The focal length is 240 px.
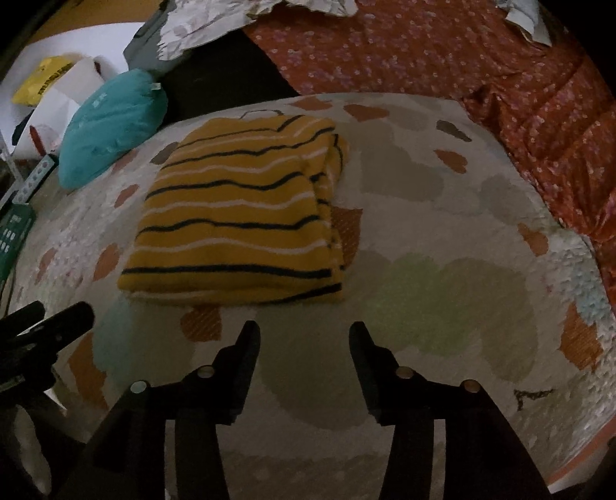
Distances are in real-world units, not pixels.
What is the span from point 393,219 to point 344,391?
171 mm

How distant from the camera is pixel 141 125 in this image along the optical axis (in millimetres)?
413

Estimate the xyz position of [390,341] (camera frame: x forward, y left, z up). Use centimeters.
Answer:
(16.2, -6.4, -5.8)

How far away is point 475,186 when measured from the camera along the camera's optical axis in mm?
254

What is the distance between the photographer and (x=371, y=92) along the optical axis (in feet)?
1.490

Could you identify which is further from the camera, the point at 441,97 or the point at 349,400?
the point at 441,97

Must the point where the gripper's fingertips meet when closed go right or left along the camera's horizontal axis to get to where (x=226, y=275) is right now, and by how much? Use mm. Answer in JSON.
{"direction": "left", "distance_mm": 59}

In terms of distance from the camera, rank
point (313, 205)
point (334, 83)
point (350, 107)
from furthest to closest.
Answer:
point (334, 83), point (350, 107), point (313, 205)

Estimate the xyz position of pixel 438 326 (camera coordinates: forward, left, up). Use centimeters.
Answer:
(16.3, -10.7, -5.0)

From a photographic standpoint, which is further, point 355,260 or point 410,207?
point 410,207

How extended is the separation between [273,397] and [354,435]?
0.063 metres

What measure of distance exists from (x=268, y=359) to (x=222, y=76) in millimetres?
628

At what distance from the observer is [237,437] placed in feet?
0.430

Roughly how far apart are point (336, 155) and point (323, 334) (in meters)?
0.199

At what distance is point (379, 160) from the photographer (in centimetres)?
28.8

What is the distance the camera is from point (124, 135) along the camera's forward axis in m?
0.394

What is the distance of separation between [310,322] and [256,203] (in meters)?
0.107

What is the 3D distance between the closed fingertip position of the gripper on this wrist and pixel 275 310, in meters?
0.061

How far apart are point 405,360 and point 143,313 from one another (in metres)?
0.238

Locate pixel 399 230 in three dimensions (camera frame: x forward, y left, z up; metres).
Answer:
(0.221, -0.095, 0.033)

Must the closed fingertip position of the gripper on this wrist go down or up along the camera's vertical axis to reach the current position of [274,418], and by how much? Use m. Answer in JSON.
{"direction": "down", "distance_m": 0.071}

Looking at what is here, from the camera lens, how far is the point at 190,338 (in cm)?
17.7

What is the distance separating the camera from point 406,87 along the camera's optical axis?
42.2 centimetres

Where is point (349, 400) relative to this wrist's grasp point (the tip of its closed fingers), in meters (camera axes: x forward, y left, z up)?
(0.013, -0.030, -0.057)

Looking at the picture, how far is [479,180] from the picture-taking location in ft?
0.853

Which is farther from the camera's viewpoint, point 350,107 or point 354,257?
point 350,107

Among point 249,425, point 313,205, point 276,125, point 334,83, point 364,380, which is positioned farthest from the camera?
point 334,83
